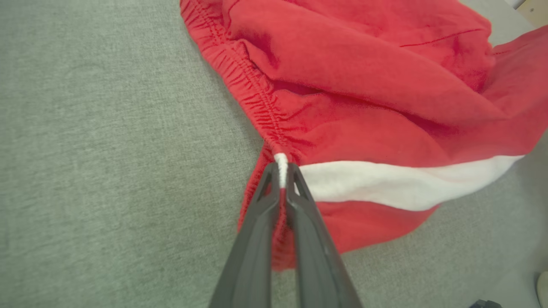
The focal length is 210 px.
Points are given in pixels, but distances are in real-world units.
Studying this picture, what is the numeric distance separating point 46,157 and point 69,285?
0.063m

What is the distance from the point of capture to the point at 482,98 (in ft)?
0.383

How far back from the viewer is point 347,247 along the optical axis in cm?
11.1

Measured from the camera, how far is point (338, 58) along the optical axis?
0.115 metres

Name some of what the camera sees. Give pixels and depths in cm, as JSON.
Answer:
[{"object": "elastic waistband", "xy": [252, 98], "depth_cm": 12.2}]

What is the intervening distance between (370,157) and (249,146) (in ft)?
0.229

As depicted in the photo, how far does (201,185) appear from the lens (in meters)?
0.110

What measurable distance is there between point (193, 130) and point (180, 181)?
0.030m

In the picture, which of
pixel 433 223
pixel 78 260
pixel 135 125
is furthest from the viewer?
pixel 433 223

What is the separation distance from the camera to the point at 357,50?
0.115 metres

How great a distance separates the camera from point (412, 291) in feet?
0.401

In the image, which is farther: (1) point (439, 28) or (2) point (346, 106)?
(1) point (439, 28)

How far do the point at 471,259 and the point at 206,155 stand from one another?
19.4 centimetres

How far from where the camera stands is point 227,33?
0.134 meters

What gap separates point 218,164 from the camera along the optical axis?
11.5 centimetres

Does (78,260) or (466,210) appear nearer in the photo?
(78,260)

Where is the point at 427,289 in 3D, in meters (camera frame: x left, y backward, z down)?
(-0.095, -0.125, 0.079)

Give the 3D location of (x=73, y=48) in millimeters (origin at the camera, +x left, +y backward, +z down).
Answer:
(127, -121, -73)
